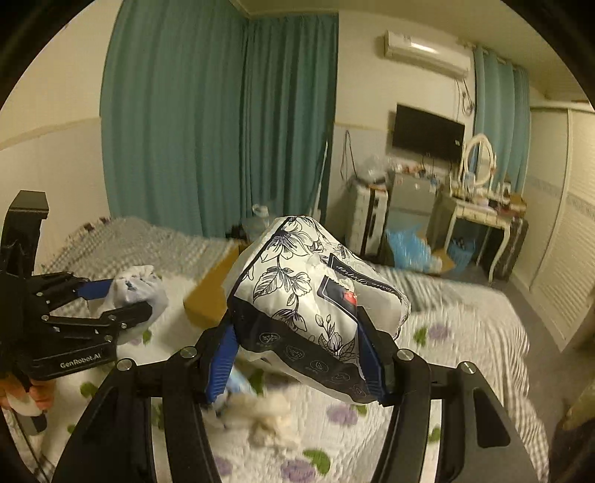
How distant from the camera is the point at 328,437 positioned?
0.236 m

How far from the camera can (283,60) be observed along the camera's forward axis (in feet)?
5.334

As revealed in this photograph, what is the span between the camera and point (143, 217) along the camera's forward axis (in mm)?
1062

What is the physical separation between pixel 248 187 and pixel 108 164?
156.7 cm

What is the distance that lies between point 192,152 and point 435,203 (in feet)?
6.656

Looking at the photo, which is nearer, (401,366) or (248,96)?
(401,366)

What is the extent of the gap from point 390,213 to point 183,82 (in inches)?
69.49

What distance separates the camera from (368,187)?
167.6 centimetres

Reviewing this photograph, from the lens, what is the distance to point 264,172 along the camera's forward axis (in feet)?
7.109

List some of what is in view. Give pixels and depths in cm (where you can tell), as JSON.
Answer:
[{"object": "wardrobe", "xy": [557, 260]}, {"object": "sock", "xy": [139, 286], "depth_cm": 15.0}, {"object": "box", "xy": [208, 301], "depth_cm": 31.9}, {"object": "crumpled white cloth", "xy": [267, 420], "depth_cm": 22.0}, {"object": "light blue packet", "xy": [237, 382], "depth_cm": 26.1}, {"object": "floral tissue pack", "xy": [308, 297], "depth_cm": 10.5}]

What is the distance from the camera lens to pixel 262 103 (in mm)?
1859

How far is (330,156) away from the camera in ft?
6.465

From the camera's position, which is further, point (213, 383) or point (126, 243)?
point (126, 243)

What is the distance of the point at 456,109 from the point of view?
1460 millimetres

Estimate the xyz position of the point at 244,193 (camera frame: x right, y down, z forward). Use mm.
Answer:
(-529, -578, 2246)

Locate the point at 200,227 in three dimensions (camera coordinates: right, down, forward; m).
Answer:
(-0.743, -0.171, 1.668)

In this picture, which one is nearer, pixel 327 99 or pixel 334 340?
pixel 334 340

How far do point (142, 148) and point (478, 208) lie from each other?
240.3 cm
